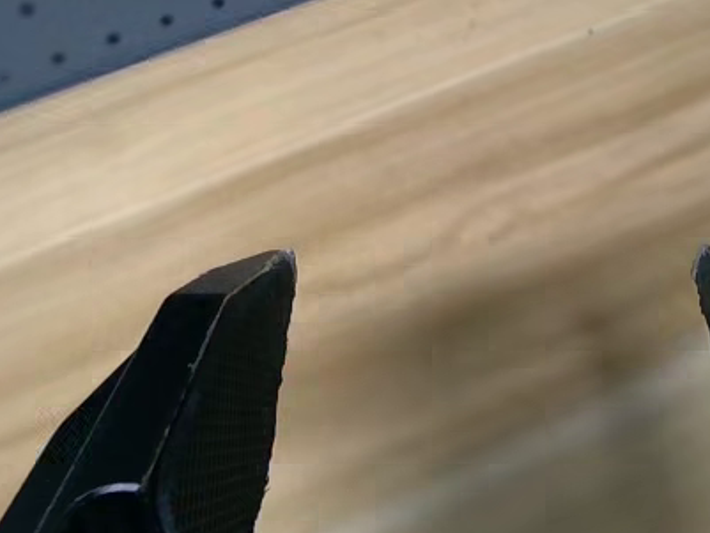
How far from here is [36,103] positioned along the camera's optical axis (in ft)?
1.123

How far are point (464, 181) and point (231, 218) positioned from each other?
3.33 inches

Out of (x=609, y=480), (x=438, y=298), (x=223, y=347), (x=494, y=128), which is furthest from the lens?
(x=494, y=128)

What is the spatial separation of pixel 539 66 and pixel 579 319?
4.62 inches

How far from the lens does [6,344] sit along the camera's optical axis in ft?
0.809

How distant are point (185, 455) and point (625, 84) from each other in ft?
0.742

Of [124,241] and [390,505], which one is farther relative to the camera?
[124,241]

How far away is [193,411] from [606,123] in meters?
0.203

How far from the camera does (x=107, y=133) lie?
30.9 cm

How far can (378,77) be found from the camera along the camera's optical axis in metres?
0.285

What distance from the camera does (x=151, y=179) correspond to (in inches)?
11.05

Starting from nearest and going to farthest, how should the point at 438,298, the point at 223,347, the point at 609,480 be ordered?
the point at 223,347
the point at 609,480
the point at 438,298

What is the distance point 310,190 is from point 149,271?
0.203 feet

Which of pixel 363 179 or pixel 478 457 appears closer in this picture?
pixel 478 457

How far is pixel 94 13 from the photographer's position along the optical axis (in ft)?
1.075

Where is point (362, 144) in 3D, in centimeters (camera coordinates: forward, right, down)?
(26.1, 0.3, -4.6)

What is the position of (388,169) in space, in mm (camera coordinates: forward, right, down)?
(248, 12, -35)

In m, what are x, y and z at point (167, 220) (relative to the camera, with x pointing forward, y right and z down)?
(0.263, -0.068, -0.017)

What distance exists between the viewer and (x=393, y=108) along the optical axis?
26.9cm

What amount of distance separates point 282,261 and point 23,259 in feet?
0.665

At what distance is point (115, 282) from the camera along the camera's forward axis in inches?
9.85

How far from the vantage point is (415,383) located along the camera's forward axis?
191mm

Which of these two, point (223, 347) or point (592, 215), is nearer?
point (223, 347)
